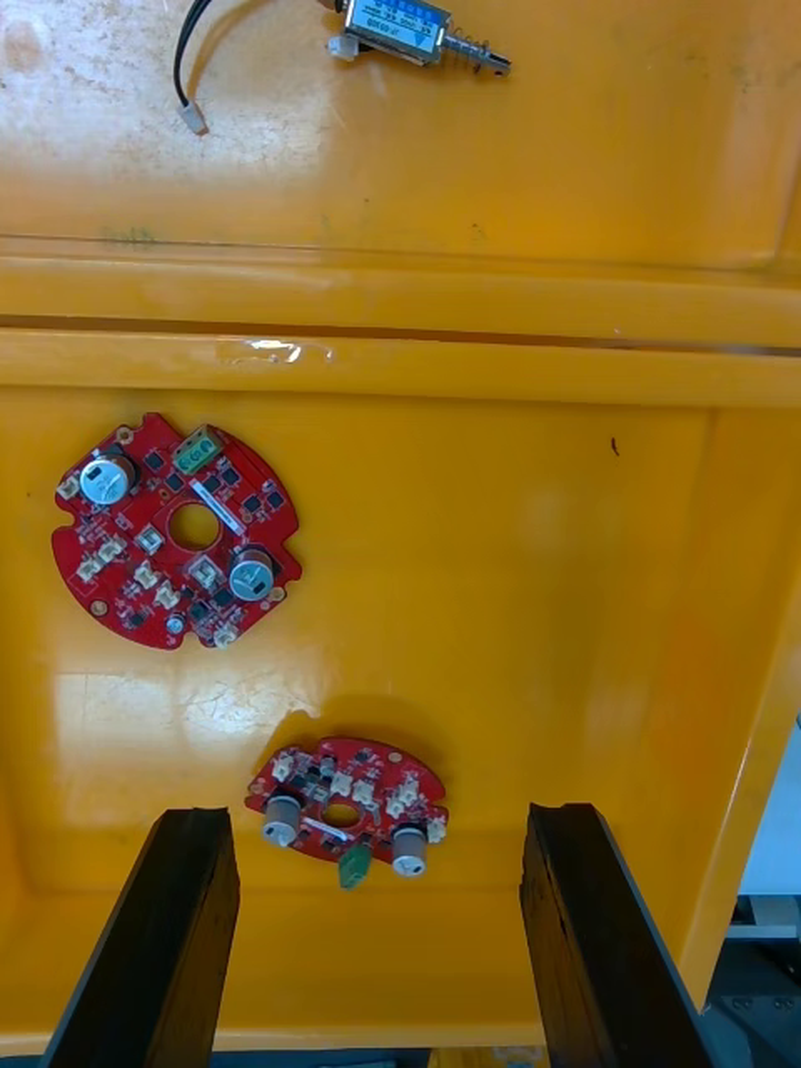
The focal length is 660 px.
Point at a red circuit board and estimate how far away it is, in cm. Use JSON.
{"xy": [257, 506], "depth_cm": 25.7}
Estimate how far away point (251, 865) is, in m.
0.34
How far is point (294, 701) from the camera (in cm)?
29.8
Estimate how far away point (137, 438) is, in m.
0.24
